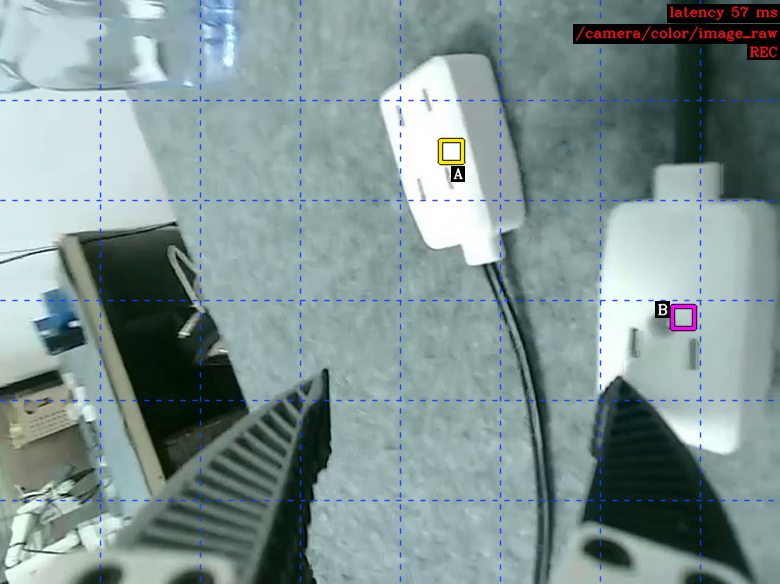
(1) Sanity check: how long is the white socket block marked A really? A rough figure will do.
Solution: About 2 inches.
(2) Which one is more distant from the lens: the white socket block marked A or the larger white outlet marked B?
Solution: The white socket block, by depth.
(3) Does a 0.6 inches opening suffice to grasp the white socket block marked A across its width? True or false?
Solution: false
